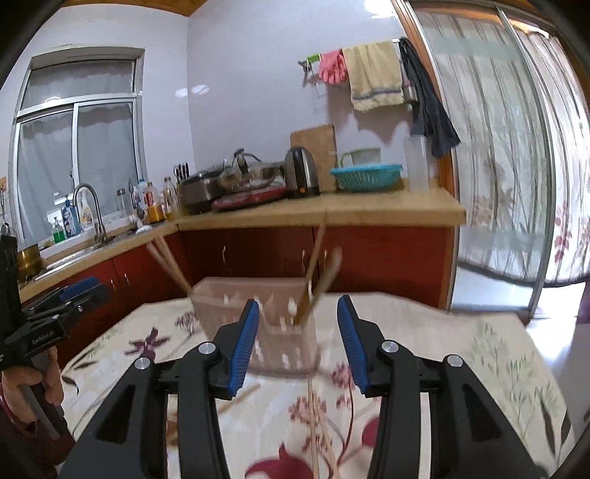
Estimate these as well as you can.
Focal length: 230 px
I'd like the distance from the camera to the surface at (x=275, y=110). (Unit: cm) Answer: roughly 114.4 centimeters
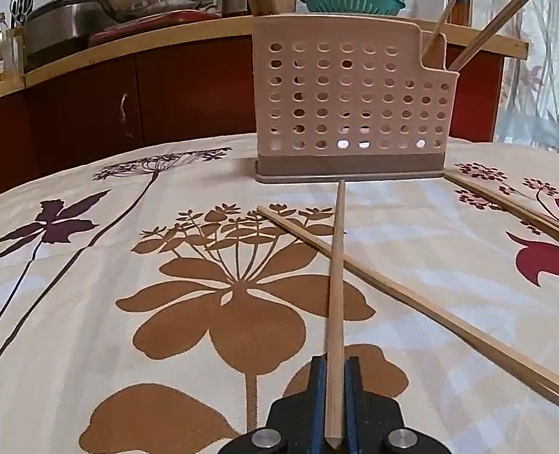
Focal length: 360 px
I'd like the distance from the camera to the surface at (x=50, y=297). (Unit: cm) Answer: roughly 18.8 centimeters
